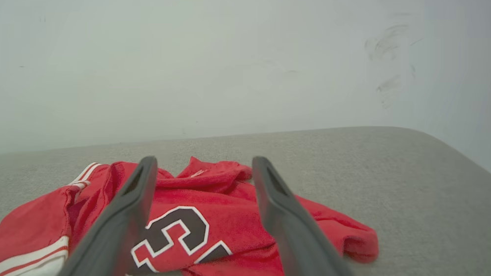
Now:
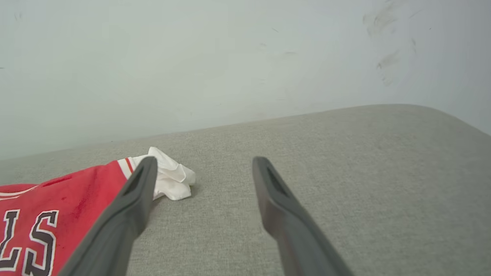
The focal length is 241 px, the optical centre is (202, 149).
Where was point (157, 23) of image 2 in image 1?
[170, 36]
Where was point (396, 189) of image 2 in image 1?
[376, 206]
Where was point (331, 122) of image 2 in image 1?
[326, 140]
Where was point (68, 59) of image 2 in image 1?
[85, 63]
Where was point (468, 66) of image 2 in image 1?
[465, 94]
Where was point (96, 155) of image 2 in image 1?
[105, 155]
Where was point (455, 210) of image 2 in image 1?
[427, 228]
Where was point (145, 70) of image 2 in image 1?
[156, 78]
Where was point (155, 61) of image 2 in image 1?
[166, 70]
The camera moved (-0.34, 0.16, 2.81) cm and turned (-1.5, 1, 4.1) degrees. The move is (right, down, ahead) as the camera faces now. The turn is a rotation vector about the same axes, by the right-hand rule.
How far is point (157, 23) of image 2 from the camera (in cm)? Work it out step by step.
In image 1: (170, 36)
Lens distortion: small
With the camera's turn undone = (170, 36) rotated by (1.5, -1, -4.1) degrees = (157, 31)
Disparity in y = 31 - 23 = 8 px, too small to triangulate
Depth by eye ≈ 48.4 cm
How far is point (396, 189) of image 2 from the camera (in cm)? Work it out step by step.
In image 1: (376, 206)
Lens distortion: small
With the camera's turn undone = (376, 206) rotated by (1.5, -1, -4.1) degrees = (372, 187)
Disparity in x = 372 - 396 = -24 px
Pixels from centre = 372 - 202 = 170 px
Depth = (focal length * move right - pixels from centre * move ahead) / disparity = (241 * (-0.34) - 170 * 2.81) / (-24) = (-81.94 - 477.7) / (-24) = -559.64 / (-24) = 23.3 cm
